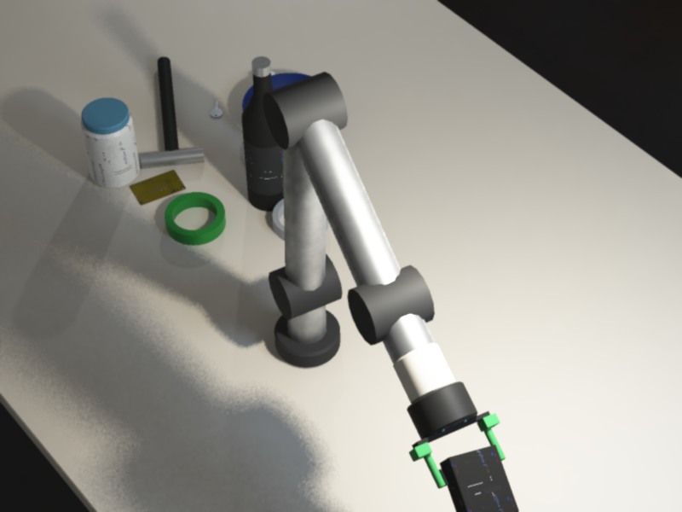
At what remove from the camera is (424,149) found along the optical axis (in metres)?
2.616

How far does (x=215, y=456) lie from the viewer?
218.4 cm

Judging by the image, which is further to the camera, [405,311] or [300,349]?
[300,349]

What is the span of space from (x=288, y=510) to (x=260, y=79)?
2.233 ft

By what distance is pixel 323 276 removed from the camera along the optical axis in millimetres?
2186

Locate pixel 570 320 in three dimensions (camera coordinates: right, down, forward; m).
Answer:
(0.368, 0.103, 2.351)

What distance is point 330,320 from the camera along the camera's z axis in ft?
7.582

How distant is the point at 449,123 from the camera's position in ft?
8.730

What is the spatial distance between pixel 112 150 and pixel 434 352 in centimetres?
85.9

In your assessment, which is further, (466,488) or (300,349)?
(300,349)

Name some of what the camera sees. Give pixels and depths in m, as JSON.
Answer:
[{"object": "card", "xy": [157, 187], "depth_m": 2.559}]

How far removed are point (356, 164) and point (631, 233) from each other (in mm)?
492

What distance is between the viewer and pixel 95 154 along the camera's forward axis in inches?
98.40

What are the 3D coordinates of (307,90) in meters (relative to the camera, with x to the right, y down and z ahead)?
(-0.044, -0.214, 1.899)

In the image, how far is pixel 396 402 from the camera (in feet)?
7.372

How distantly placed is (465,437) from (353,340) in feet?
0.825

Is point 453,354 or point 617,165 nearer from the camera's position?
point 453,354

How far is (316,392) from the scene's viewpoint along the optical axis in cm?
226.0
